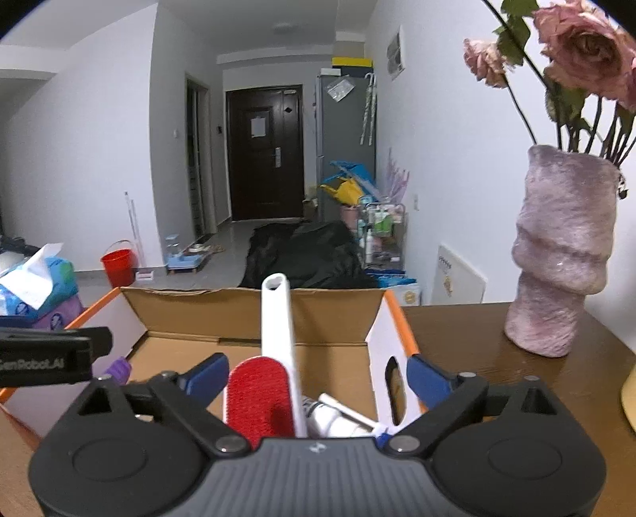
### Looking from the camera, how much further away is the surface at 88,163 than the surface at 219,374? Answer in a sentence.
It's 184cm deeper.

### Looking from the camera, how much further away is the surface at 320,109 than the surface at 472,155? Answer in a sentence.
It's 147cm deeper.

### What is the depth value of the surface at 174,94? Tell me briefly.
Maybe 228cm.

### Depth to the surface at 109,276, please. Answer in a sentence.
It's 219cm away.

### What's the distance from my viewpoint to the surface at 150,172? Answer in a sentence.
It's 210cm away.

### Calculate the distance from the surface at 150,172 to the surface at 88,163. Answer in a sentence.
The distance is about 75cm.

